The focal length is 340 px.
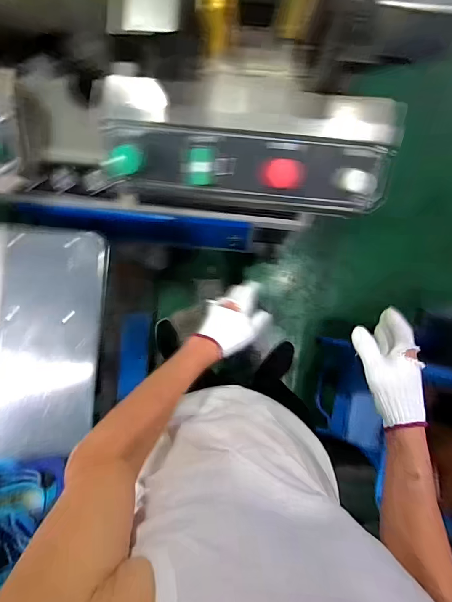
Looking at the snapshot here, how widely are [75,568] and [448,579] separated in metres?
0.414

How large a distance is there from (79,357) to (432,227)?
163.7cm

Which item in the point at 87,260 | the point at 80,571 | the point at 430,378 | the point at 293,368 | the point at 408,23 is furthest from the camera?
the point at 293,368

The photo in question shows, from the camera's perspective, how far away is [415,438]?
16.79 inches

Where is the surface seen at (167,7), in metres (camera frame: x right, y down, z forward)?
(-0.067, -0.333, 0.381)

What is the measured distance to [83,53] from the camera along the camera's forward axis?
650 millimetres

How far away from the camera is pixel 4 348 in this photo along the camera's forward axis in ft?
2.520

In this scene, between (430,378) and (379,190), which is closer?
(379,190)

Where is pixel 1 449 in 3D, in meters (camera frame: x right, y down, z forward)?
(-0.505, 0.333, 0.754)

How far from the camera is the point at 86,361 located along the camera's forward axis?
76.5cm

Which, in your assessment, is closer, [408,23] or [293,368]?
[408,23]

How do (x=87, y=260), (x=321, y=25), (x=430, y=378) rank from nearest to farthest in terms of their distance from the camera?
(x=321, y=25) → (x=87, y=260) → (x=430, y=378)

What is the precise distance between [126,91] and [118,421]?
1.515 ft

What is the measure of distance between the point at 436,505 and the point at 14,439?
31.92 inches

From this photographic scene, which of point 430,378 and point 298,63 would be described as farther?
point 430,378

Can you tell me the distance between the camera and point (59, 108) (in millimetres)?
734

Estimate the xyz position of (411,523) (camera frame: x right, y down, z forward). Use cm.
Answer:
(22.6, 27.0, 40.8)

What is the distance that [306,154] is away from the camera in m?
0.493

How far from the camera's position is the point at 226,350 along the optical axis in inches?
22.28

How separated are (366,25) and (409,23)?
0.378 feet

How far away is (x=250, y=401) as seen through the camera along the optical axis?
0.536m

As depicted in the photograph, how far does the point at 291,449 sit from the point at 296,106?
1.628 ft

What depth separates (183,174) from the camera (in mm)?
516
